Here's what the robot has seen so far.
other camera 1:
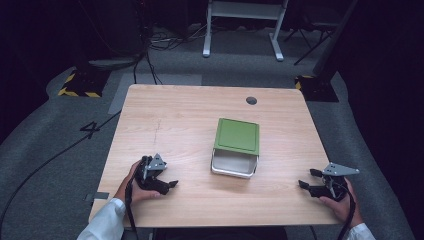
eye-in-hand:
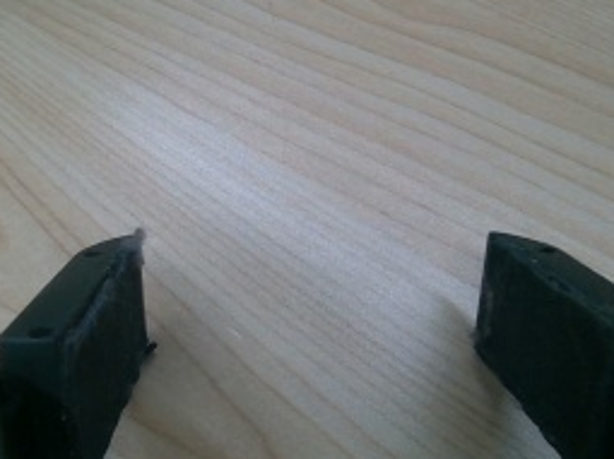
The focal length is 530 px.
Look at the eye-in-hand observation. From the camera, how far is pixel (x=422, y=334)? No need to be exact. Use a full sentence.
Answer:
Pixel (x=422, y=334) sits 0.15 metres from the camera.
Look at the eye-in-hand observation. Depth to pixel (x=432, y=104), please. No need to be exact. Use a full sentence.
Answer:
From the lens, pixel (x=432, y=104) is about 0.19 metres away.
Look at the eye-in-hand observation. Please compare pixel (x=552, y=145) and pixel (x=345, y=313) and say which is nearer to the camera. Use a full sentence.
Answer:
Weighing pixel (x=552, y=145) against pixel (x=345, y=313) for camera distance, the nearer is pixel (x=345, y=313).
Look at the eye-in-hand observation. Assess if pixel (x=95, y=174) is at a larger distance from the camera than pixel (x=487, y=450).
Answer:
yes
